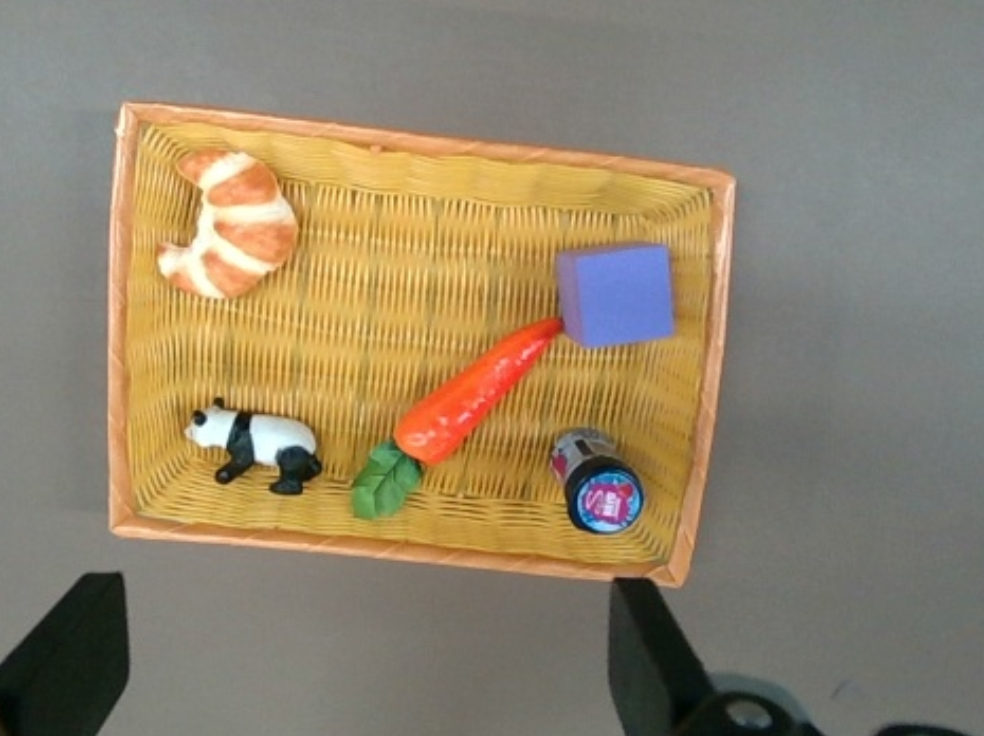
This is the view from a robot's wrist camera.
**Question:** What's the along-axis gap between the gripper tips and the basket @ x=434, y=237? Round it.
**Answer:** 43 cm

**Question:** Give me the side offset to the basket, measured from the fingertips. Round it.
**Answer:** 2 cm to the right

